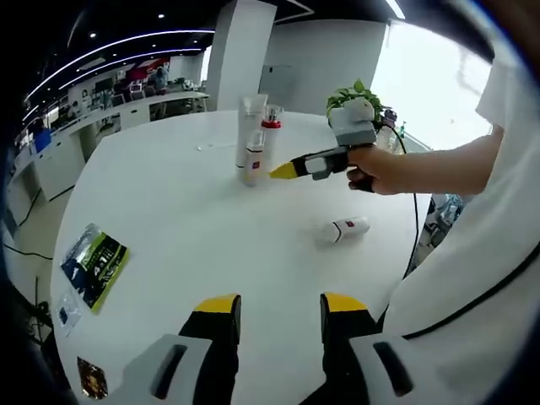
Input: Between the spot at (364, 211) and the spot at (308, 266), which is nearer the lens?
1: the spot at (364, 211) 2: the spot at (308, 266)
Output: 2
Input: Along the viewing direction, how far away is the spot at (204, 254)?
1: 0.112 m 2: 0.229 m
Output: 2
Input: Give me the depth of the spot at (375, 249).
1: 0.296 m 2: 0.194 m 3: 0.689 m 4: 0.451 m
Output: 1
